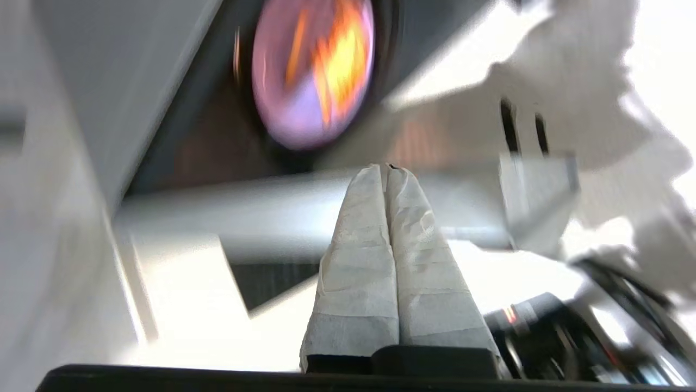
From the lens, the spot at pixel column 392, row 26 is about 29.4 cm away.
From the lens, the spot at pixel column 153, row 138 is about 27.3 cm away.
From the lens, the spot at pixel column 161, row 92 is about 24.7 cm away.
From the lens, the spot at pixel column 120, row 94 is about 28.7 cm away.
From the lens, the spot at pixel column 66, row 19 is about 36.4 cm away.
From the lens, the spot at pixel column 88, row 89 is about 33.5 cm away.
